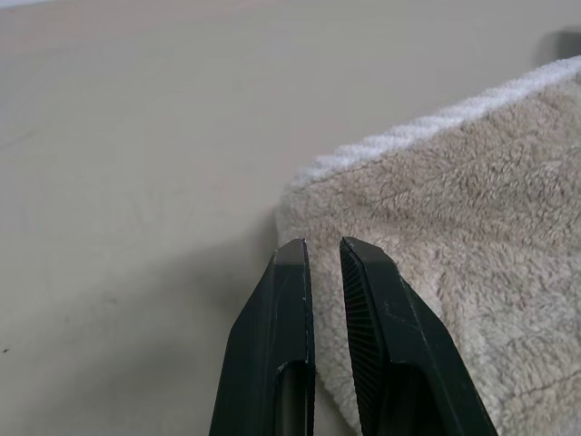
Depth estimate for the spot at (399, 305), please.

The camera sees the spot at (399, 305) at a depth of 68 mm.

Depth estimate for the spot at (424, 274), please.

The camera sees the spot at (424, 274) at a depth of 112 mm.

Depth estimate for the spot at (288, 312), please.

The camera sees the spot at (288, 312) at a depth of 67 mm.

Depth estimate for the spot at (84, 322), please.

The camera sees the spot at (84, 322) at a depth of 153 mm.

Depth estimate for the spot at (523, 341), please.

The camera sees the spot at (523, 341) at a depth of 102 mm.

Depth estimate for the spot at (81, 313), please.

The camera sees the spot at (81, 313) at a depth of 157 mm.

